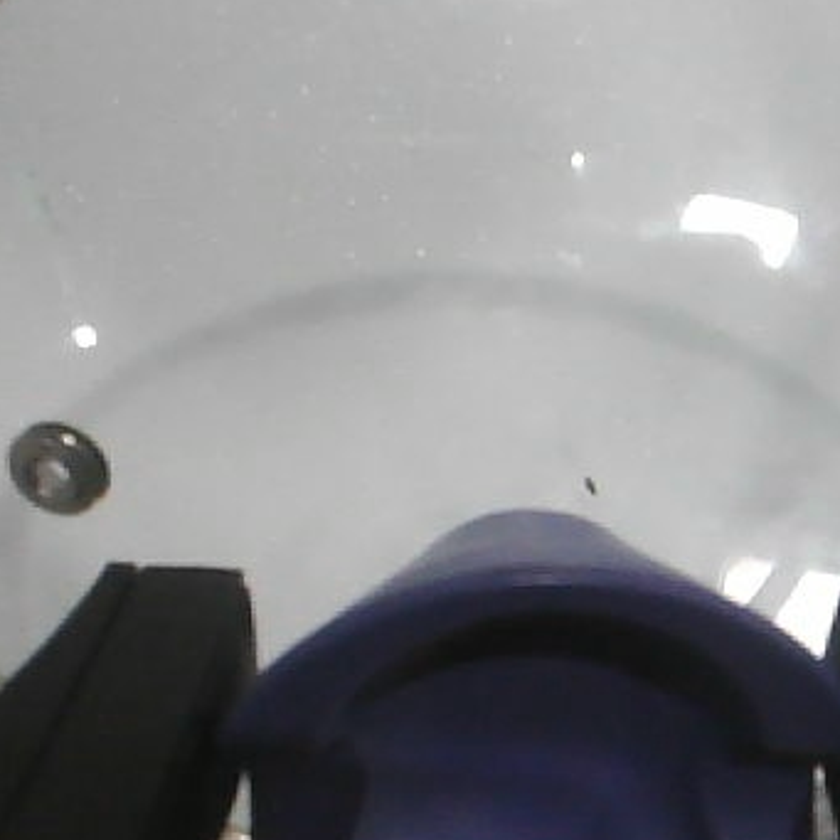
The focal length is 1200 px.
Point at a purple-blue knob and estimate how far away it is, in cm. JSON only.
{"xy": [545, 772], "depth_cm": 9.9}
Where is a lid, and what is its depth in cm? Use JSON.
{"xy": [486, 245], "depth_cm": 20.7}
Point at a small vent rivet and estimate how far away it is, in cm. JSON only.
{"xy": [55, 466], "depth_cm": 20.6}
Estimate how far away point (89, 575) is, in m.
0.209
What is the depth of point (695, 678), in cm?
9.5
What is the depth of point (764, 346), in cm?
21.4
